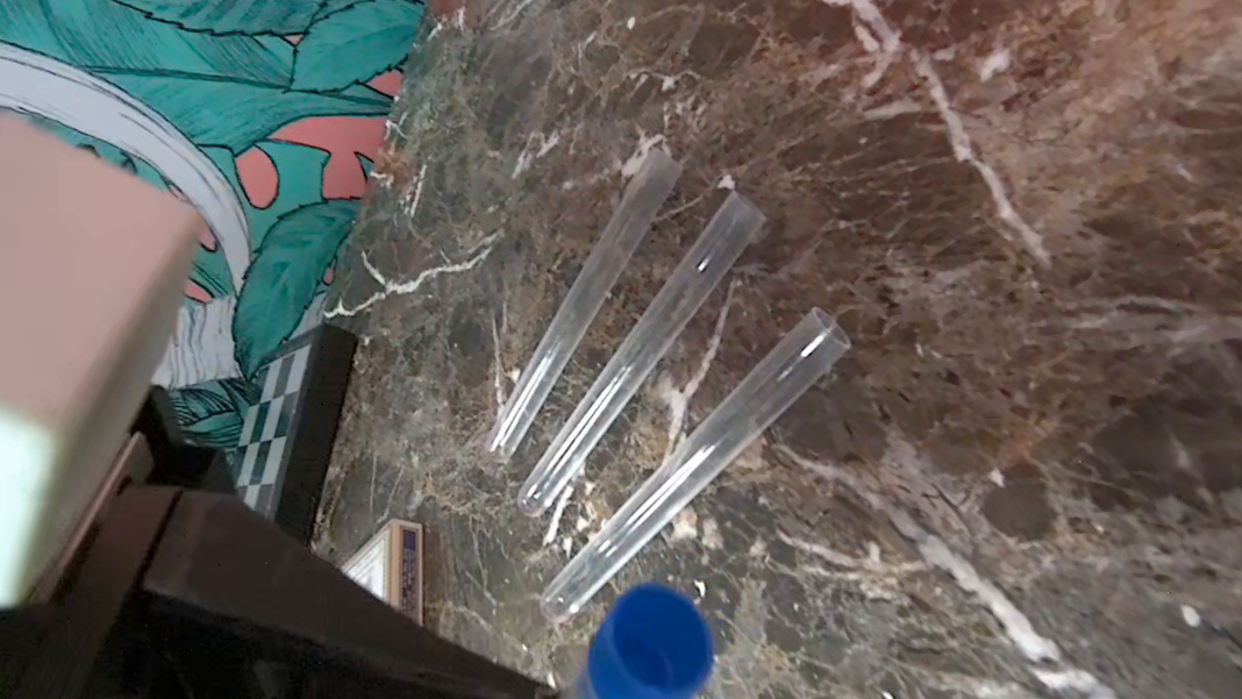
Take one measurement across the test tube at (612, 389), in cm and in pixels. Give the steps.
Real size ≈ 14.6 cm
Edges: (523, 508), (751, 204)
Size in the image = √((751 − 523)² + (508 − 204)²) = 380 px
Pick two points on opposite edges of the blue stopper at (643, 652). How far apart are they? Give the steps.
Real size ≈ 1.5 cm
Edges: (601, 623), (699, 690)
Size in the image = √((699 − 601)² + (690 − 623)²) = 119 px
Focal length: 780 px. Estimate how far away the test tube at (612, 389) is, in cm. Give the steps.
Distance = focal length × real size ÷ size in the image = 780 × 14.6 ÷ 380 = 30.0 cm
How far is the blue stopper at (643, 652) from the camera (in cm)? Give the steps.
Distance = focal length × real size ÷ size in the image = 780 × 1.5 ÷ 119 = 9.8 cm
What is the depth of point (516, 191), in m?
0.436
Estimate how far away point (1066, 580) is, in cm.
17.1
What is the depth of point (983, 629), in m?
0.181
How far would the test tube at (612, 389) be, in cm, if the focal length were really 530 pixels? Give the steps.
Distance = focal length × real size ÷ size in the image = 530 × 14.6 ÷ 380 = 20.4 cm
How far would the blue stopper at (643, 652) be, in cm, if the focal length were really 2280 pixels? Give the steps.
Distance = focal length × real size ÷ size in the image = 2280 × 1.5 ÷ 119 = 28.7 cm
